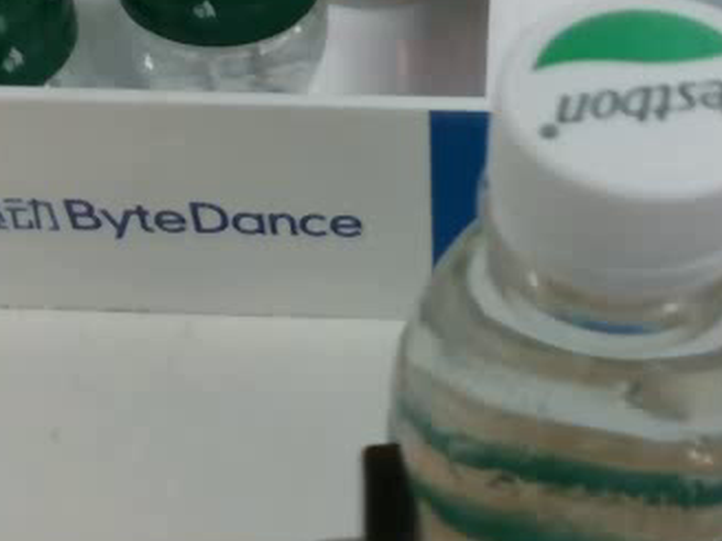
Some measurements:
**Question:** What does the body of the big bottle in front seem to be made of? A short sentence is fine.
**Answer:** It seems to be made of clear plastic.

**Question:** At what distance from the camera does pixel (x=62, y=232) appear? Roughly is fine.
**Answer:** approximately 0.34 m

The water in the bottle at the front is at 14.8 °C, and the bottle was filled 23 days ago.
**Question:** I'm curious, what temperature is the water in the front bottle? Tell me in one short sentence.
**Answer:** The water in the front bottle is at 14.8 °C.

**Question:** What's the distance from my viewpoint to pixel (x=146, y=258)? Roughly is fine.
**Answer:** approximately 0.35 m

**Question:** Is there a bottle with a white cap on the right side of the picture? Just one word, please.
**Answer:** Yes

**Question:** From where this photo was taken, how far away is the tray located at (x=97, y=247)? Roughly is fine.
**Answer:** approximately 0.35 m

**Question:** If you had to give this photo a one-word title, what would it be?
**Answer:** Bottles

